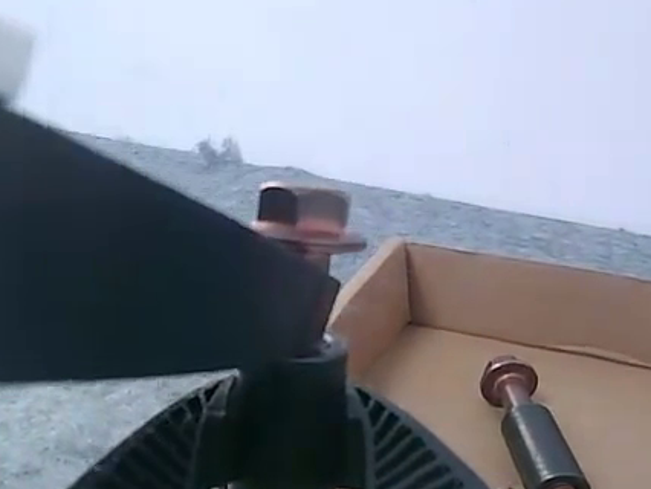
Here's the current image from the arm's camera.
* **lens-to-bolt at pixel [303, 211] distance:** 113 mm.
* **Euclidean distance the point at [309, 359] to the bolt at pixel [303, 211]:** 24 mm.
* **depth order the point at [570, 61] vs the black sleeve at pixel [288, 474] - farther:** The point at [570, 61].
